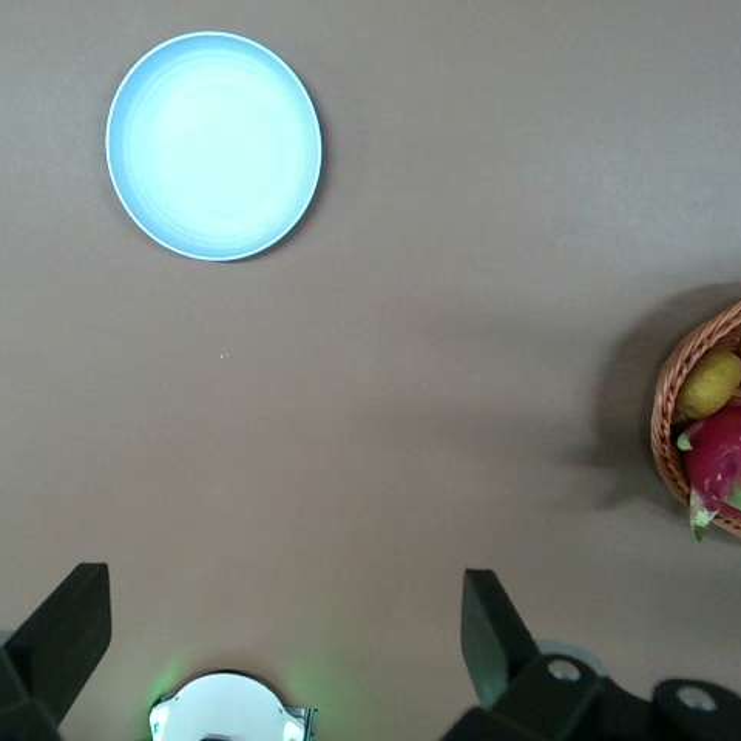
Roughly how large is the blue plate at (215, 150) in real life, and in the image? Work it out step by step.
Actual size ≈ 19.7 cm
Edges: (213, 33), (213, 260)
Size in pixels = 260 - 33 = 227 px
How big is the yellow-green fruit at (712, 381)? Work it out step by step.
Actual size ≈ 7.0 cm
Edges: (689, 416), (732, 352)
Size in pixels = √((732 - 689)² + (416 - 352)²) = 77 px
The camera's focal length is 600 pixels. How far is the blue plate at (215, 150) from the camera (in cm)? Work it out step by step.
Depth = focal length × actual size / size in pixels = 600 × 19.7 / 227 = 52.1 cm
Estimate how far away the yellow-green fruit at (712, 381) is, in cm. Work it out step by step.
Depth = focal length × actual size / size in pixels = 600 × 7.0 / 77 = 54.5 cm
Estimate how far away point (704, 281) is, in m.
0.591
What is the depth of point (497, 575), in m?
0.678
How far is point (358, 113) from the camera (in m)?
0.555
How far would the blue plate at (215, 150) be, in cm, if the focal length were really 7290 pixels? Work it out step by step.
Depth = focal length × actual size / size in pixels = 7290 × 19.7 / 227 = 632.7 cm
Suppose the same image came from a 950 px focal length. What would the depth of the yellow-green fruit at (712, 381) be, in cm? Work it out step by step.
Depth = focal length × actual size / size in pixels = 950 × 7.0 / 77 = 86.4 cm
